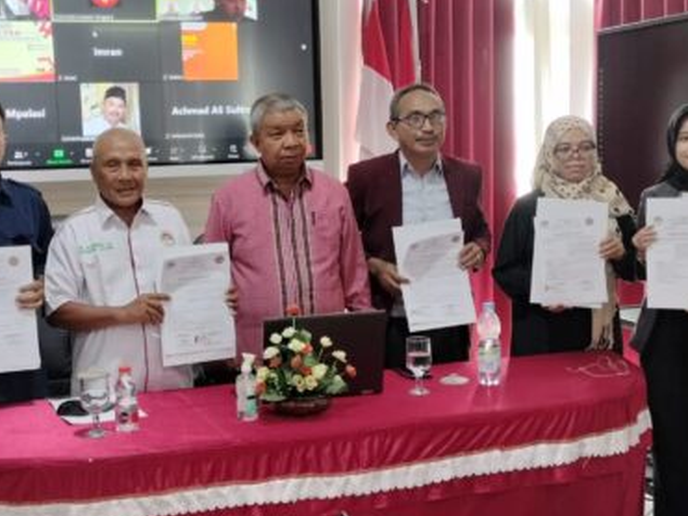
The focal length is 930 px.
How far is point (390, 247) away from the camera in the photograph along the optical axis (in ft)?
10.3

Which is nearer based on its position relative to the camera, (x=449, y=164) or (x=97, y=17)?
(x=449, y=164)

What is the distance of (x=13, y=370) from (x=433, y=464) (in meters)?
1.13

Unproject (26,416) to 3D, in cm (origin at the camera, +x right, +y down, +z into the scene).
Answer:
(-84, 42, 240)

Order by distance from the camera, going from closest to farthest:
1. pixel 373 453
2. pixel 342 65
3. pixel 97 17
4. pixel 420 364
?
pixel 373 453, pixel 420 364, pixel 97 17, pixel 342 65

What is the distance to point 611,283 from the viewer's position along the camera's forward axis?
3.15m

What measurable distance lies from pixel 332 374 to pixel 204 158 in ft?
6.11

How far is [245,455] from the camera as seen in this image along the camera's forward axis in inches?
87.2

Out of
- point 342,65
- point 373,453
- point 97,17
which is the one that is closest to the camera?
point 373,453

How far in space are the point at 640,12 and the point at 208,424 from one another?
3551 mm

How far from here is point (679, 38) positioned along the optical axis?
4.11 m

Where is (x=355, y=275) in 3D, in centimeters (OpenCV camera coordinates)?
(3, 6, 293)

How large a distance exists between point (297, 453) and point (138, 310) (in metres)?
0.62

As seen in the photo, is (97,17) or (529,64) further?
(529,64)

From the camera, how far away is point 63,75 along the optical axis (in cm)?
377

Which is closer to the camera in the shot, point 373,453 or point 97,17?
point 373,453

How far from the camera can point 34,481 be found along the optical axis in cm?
207

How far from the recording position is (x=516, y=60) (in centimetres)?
489

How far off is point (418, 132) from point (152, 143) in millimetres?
1360

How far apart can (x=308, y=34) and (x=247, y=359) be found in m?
2.14

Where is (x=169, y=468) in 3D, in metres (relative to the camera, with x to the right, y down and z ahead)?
(-0.41, 0.49, 2.15)

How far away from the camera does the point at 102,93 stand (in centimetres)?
383

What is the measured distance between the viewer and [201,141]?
4.00 m
